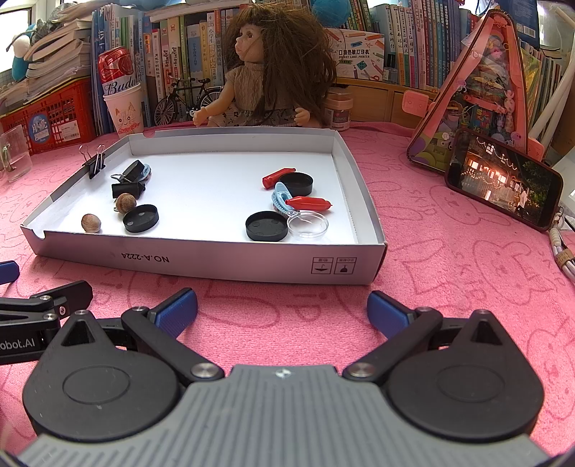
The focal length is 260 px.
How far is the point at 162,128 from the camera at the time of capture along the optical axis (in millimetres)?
462

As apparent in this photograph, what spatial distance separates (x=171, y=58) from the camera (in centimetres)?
42.9

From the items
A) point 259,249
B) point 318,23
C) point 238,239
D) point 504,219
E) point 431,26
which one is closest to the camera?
point 259,249

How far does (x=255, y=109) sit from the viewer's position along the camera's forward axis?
15.50 inches

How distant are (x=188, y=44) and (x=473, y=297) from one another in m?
0.601

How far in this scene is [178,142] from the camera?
1.120 feet

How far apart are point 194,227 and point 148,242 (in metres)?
0.065

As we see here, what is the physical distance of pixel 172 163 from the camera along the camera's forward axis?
1.039ft

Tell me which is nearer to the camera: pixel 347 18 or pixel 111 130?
pixel 347 18

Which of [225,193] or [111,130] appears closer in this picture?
[225,193]

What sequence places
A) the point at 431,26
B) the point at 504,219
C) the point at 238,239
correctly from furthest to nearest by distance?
1. the point at 431,26
2. the point at 504,219
3. the point at 238,239

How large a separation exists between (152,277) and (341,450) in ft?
0.561

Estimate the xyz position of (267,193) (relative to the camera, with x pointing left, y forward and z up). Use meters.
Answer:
(0.016, 0.261, 0.035)

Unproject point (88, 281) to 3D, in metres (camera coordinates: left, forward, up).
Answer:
(0.147, 0.160, -0.040)

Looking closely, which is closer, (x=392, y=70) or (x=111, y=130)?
(x=392, y=70)

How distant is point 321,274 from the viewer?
163mm

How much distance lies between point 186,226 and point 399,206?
7.93 inches

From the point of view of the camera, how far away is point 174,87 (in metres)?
0.451

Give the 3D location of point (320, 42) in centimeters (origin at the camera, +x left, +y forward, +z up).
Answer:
(-5.3, 31.7, 26.9)

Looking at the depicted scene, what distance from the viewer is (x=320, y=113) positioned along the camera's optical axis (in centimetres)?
37.9

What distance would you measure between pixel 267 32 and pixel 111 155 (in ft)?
0.904

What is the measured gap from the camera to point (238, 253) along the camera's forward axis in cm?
15.4

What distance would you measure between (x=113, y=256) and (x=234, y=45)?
388mm
